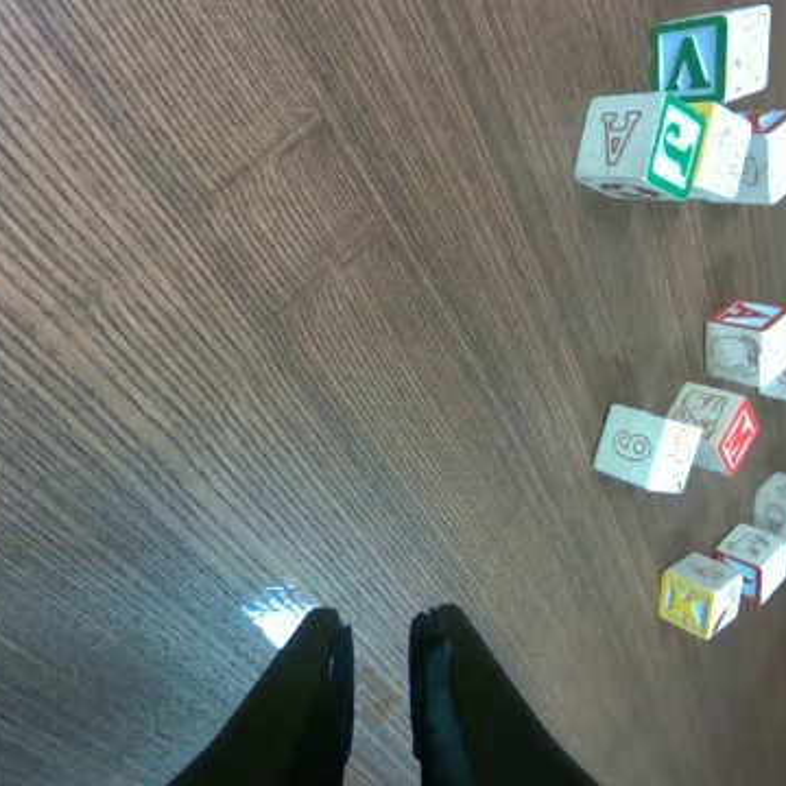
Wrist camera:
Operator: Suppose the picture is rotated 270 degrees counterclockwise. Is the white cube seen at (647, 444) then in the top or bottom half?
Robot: bottom
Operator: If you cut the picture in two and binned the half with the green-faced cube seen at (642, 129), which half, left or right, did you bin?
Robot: right
